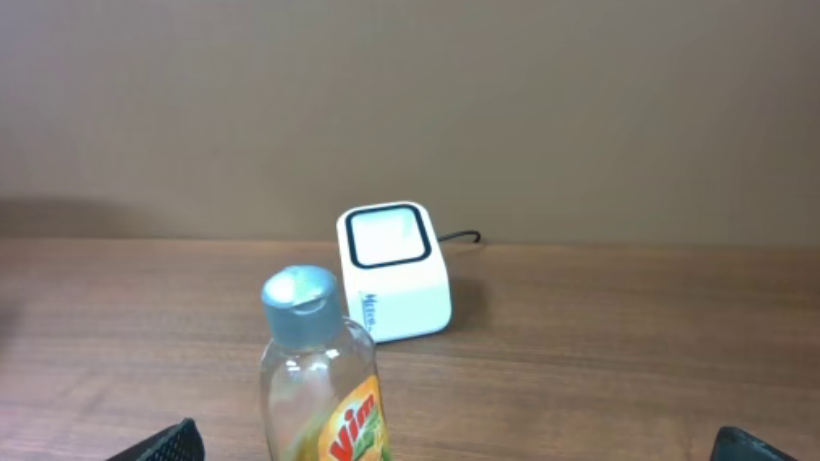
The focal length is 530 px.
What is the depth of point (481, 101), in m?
0.571
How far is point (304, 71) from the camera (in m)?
0.595
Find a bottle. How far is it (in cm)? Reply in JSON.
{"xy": [319, 372], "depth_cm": 22.8}
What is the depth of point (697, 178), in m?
0.564
